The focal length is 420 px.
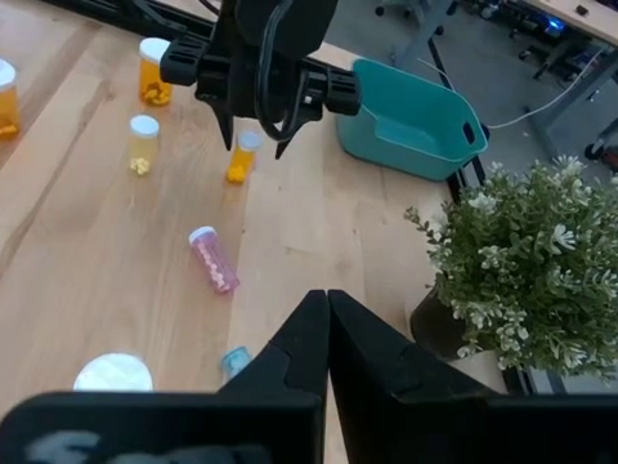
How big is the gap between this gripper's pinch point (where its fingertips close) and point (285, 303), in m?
0.298

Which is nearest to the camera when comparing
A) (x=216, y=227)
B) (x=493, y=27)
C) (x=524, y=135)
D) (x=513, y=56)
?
(x=216, y=227)

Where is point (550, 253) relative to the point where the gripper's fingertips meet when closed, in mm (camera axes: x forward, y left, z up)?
(188, -163, 4)

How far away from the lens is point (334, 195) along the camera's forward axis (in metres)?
0.525

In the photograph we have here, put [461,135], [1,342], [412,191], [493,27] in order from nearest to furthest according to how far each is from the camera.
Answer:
1. [1,342]
2. [412,191]
3. [461,135]
4. [493,27]

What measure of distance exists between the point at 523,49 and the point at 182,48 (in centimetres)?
434.5

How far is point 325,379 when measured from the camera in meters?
0.063

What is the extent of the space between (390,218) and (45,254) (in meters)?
0.387

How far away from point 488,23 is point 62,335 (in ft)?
15.885

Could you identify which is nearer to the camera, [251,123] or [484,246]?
[484,246]

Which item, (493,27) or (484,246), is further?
(493,27)

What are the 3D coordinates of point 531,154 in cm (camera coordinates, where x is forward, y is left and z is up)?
(286.0, -147.3, 51.9)

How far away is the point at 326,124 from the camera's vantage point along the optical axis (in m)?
0.616

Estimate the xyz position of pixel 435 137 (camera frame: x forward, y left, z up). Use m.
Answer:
(0.686, -0.203, 0.153)

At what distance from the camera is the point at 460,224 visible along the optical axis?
0.368 metres

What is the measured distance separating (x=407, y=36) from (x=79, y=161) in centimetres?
335.9

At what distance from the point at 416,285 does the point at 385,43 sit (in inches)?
116.55

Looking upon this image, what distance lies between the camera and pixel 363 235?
1.646ft

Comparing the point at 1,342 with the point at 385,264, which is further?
the point at 385,264

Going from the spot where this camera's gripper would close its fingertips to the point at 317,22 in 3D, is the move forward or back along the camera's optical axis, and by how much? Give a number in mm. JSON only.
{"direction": "forward", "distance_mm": 161}

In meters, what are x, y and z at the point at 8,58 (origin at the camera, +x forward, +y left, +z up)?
(0.454, 0.345, 0.199)

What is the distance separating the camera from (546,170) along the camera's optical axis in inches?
13.10

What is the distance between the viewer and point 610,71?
281.6 centimetres

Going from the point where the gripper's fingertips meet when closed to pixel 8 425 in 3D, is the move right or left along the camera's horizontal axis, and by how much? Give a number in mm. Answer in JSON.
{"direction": "left", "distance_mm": 30}

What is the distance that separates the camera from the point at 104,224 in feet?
1.234

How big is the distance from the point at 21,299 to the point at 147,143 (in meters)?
0.178

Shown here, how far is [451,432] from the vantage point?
0.140 ft
